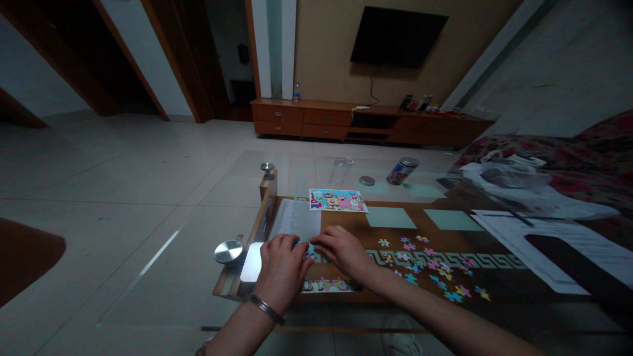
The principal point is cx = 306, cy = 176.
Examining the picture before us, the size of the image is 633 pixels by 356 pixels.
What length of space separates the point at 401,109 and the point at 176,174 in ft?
7.533

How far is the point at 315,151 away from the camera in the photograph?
1.575m

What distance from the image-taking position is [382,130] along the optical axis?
158.6cm

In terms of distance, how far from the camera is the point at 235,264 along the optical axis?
348 millimetres

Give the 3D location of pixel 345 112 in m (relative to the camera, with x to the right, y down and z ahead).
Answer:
(0.375, -0.805, 1.474)

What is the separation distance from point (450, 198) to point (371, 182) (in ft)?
1.607

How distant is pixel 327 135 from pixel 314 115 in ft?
0.952

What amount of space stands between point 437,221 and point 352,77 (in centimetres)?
182.8

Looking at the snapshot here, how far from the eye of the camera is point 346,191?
47.2cm

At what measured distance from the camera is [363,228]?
2.406ft

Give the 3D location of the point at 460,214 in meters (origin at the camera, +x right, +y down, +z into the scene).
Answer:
(0.445, 0.148, 0.444)

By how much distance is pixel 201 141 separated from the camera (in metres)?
1.542

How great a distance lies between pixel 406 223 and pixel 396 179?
0.195m

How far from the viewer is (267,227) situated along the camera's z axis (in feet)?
2.177

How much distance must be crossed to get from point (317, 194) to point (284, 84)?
5.571ft

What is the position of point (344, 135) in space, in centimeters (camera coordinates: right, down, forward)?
(39.6, -56.2, 161.3)

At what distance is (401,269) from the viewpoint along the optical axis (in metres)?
0.295

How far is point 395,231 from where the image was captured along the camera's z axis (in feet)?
2.393
